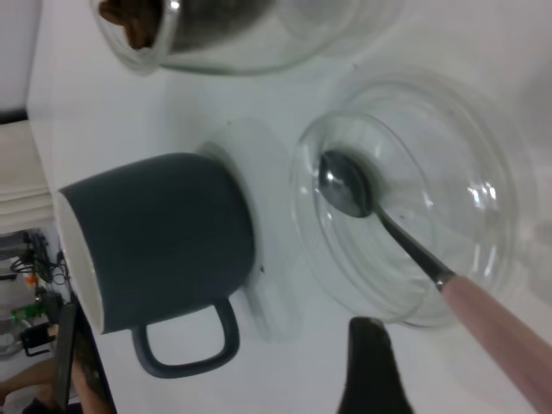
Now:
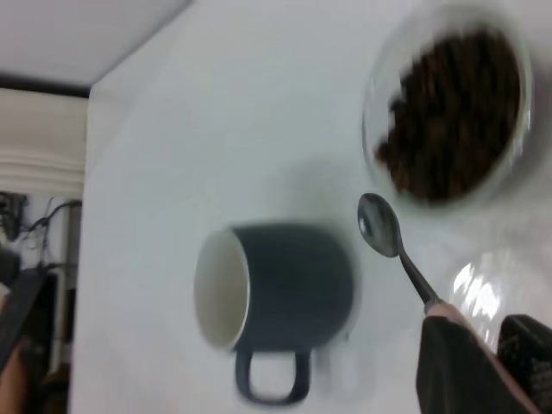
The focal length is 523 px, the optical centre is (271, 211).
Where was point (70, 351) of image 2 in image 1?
hidden
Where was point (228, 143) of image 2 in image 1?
[116, 104]
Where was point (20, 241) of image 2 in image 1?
[53, 280]
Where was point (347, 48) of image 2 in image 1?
out of view
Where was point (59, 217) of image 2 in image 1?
hidden
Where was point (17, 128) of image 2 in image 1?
out of view
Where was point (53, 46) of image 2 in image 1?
out of view
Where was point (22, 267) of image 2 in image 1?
[64, 303]
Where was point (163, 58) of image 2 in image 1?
[51, 44]
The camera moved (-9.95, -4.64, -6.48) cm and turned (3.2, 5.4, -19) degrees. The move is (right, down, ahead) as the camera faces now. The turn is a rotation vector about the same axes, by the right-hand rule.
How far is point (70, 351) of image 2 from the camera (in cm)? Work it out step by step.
Same point in image 1: hidden, so can't triangulate
Depth ~ 126.7 cm
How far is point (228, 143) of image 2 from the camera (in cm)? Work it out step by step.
Same point in image 1: (116, 104)
Lens distortion: small
Without the rotation = (116, 104) rotated by (-3.2, -5.4, 19) degrees = (104, 78)
Disparity in x = 104 - 228 = -124 px
Pixels from centre = 104 - 271 = -167 px
Depth = (focal length * move right - pixels from centre * move ahead) / disparity = (523 * (-9.95) - (-167) * (-6.48)) / (-124) = (-5203.85 - 1082.16) / (-124) = -6286.01 / (-124) = 50.7 cm
